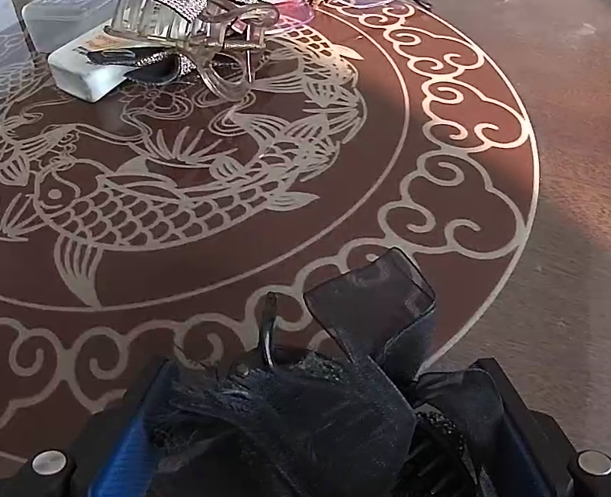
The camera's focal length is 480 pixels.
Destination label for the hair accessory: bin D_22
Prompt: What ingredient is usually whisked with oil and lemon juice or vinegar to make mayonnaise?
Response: Egg yolk

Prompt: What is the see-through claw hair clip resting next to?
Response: The see-through claw clip is next to a small white box-like object on the table.

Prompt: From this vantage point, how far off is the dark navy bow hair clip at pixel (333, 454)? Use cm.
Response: 8.9 cm

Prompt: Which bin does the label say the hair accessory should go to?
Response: Bin D_22

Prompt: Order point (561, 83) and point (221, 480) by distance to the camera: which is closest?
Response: Point (221, 480)

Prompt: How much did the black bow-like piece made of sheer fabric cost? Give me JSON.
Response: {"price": null, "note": "can't tell from the photo"}

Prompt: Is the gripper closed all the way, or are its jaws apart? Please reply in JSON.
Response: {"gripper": "open"}

